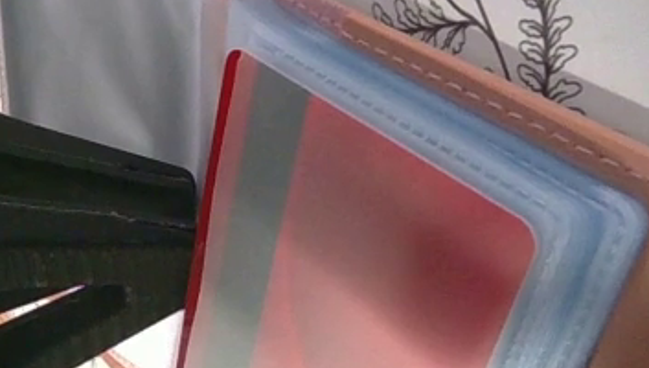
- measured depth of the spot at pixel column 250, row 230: 5 in
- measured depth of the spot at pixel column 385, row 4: 4 in
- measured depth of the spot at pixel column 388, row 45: 4 in
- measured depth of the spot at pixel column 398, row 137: 4 in
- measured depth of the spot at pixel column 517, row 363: 4 in
